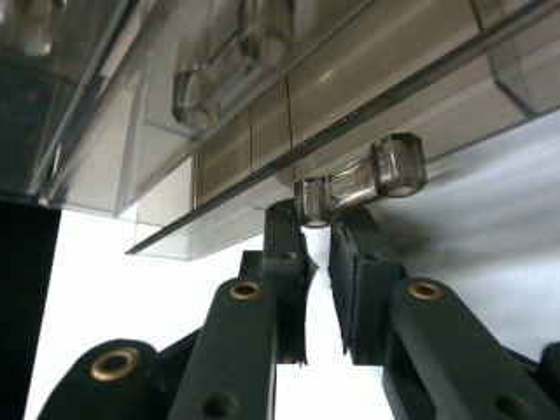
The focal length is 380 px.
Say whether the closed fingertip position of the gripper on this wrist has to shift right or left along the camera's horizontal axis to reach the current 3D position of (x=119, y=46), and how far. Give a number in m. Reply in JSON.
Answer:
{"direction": "left", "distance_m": 0.042}

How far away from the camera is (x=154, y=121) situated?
3.95 inches

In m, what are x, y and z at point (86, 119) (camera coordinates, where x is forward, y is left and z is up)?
(0.101, 0.051, 0.024)

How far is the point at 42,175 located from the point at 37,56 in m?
0.060

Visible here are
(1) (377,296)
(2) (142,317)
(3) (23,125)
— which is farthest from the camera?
(2) (142,317)

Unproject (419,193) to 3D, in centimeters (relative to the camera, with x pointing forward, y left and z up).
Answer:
(8.6, -3.2, 0.4)

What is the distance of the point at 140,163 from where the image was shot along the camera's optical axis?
0.114 meters

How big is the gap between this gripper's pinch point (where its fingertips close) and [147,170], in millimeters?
53

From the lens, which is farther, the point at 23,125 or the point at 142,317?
the point at 142,317

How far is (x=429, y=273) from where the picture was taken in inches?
3.41

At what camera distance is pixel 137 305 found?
0.234 m

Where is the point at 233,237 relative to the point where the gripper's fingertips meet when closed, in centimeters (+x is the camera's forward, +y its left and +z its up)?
(4.1, 2.8, -0.5)

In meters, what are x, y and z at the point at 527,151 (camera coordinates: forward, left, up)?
(0.079, -0.052, 0.012)

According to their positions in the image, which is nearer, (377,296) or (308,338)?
(377,296)

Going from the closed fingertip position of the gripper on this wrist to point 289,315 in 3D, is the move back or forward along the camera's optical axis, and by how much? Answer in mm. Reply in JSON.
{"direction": "back", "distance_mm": 37}

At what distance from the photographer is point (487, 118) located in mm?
73

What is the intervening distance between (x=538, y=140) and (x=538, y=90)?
15 mm

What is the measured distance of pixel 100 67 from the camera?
0.083m

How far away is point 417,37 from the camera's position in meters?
0.091

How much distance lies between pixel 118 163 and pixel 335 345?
0.086 meters

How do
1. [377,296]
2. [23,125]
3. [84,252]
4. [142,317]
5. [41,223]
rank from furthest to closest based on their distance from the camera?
[41,223]
[84,252]
[142,317]
[23,125]
[377,296]

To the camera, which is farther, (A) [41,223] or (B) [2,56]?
(A) [41,223]

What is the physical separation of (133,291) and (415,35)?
0.220m

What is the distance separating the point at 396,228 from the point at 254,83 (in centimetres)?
4.6

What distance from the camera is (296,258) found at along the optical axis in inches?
2.92

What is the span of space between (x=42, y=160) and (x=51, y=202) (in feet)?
0.108

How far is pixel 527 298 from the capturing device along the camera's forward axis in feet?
0.243
